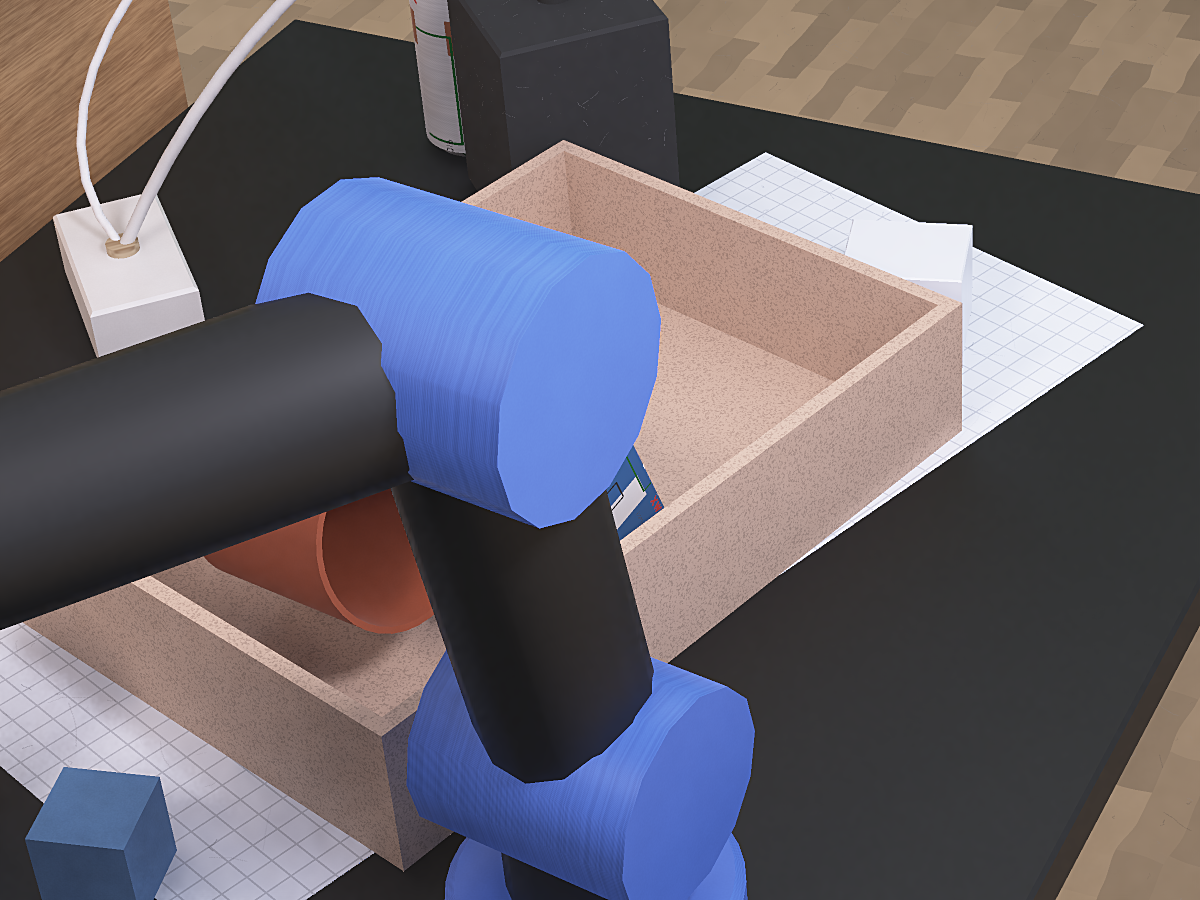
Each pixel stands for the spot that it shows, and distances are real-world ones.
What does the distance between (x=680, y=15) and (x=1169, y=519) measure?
181.7 cm

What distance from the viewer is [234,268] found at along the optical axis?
4.928ft

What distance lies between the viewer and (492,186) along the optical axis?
55.33 inches

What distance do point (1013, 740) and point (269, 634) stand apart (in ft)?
1.114

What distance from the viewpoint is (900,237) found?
138.2 cm

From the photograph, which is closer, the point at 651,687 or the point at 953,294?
the point at 651,687

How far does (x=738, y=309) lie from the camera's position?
4.571 ft

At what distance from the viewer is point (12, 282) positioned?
1508 millimetres

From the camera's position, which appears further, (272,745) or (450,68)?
(450,68)

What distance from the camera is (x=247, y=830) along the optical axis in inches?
45.15

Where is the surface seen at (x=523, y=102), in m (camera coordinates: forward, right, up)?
(1.427, -0.040, 0.182)

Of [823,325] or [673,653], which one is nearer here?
[673,653]

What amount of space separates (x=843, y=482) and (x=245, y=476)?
1.615ft

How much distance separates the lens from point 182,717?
3.928ft

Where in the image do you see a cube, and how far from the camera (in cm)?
[101,837], 108.9 cm

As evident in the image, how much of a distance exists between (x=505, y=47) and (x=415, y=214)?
1.876 ft

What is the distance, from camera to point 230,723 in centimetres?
116.6

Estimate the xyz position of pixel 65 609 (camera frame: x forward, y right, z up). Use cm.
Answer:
(122.7, -24.0, -7.2)
